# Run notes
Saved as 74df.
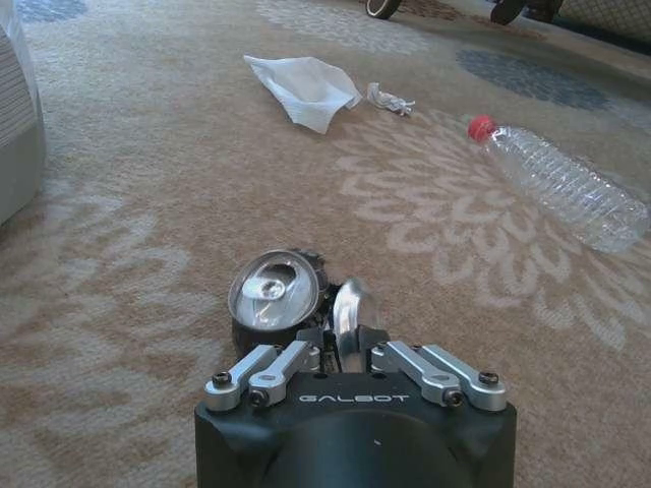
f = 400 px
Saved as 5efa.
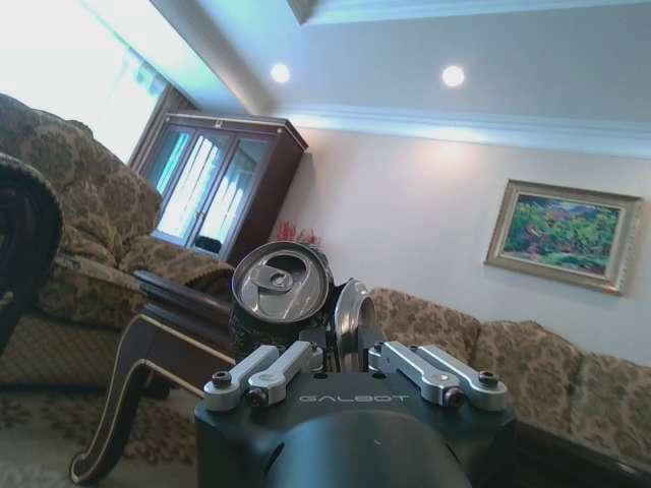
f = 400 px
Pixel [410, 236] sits one hundred sixteen inches from the camera.
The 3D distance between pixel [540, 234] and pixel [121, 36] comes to one hundred forty-eight inches.
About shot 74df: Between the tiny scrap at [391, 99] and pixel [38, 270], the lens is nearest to pixel [38, 270].
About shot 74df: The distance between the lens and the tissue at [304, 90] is twenty-one inches.
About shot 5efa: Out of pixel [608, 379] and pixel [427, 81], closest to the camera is pixel [608, 379].
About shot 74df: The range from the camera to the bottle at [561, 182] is seventeen inches.
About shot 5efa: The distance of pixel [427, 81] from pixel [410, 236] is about forty-five inches.
